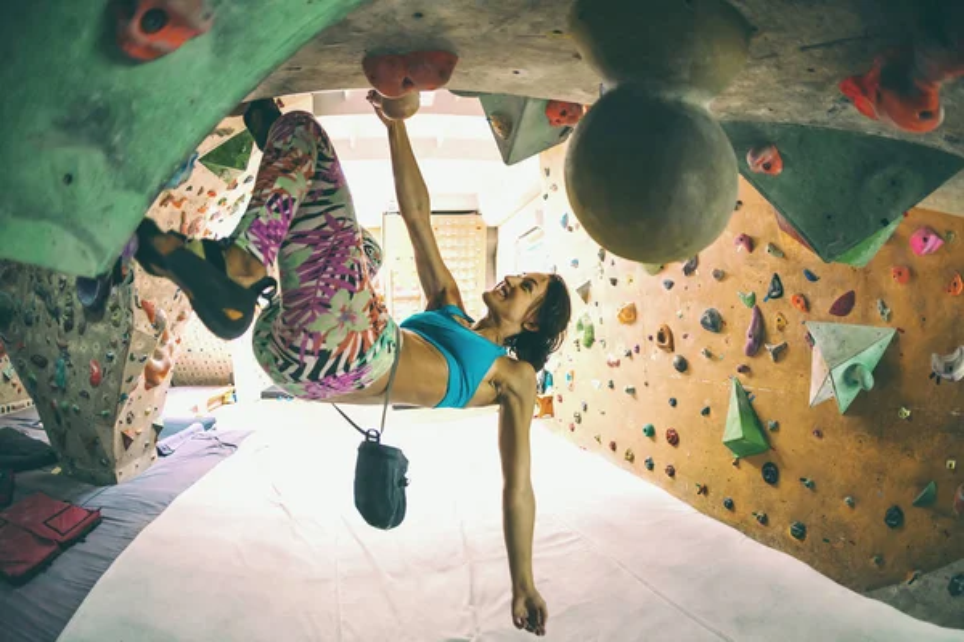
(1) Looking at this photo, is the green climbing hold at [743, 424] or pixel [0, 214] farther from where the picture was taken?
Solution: The green climbing hold at [743, 424] is further.
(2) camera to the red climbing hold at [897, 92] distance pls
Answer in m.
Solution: It's roughly 1.179m from the lens.
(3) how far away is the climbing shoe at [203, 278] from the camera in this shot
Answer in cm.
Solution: 114.7cm or so.
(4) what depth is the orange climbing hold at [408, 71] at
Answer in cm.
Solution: Estimated at 149.2cm.
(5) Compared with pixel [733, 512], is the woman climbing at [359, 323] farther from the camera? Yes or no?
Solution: No.
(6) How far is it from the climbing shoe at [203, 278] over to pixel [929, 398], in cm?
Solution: ~225.3cm
